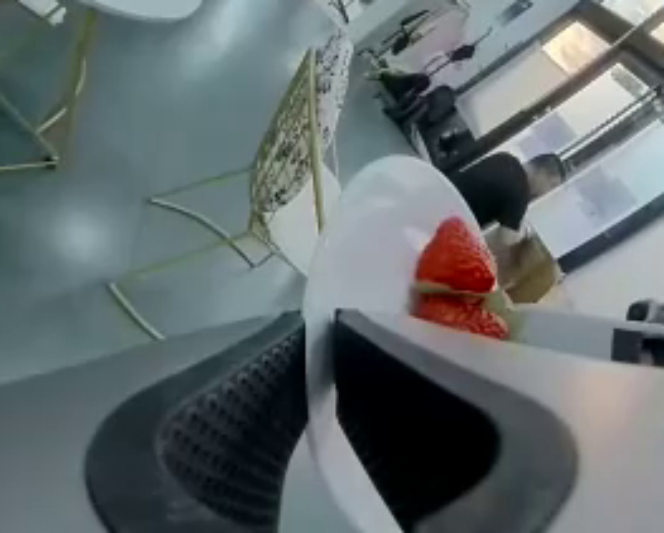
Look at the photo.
Question: Pixel (574, 23) and pixel (104, 175): which of them is farther from the lens?
Answer: Pixel (574, 23), I'd say.

Question: Tell me: pixel (29, 263) or pixel (624, 69), which is nearer the camera?
Answer: The closer one is pixel (29, 263).

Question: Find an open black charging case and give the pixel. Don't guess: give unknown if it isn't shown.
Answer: unknown

